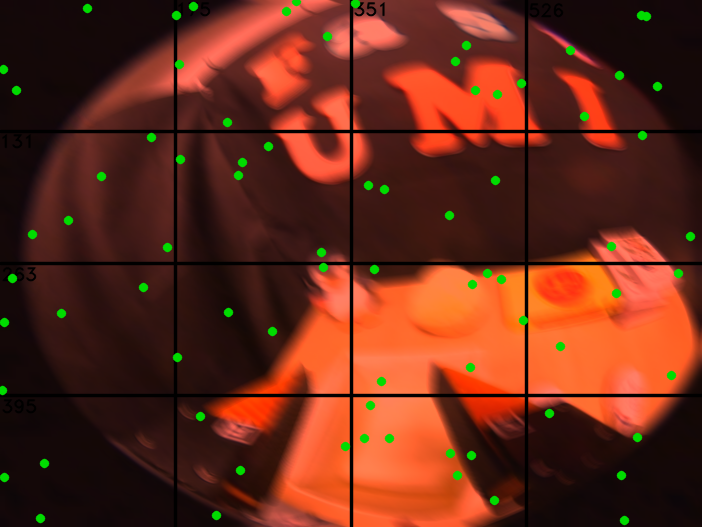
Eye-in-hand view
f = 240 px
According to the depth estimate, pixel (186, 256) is seven hundred sixty-two millimetres from the camera.
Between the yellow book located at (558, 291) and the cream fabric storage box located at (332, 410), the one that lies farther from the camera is the yellow book.
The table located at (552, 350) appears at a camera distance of three hundred six millimetres.
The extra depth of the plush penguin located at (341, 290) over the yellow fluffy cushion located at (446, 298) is one hundred fifty-four millimetres.
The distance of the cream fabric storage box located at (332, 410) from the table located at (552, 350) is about four hundred fifteen millimetres.
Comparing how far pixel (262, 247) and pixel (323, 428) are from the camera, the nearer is pixel (323, 428).
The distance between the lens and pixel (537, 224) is five hundred thirty-one millimetres.
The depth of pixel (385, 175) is six hundred sixty-nine millimetres.
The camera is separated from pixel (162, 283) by six hundred sixty-six millimetres.
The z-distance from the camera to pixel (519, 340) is three hundred seventy millimetres.
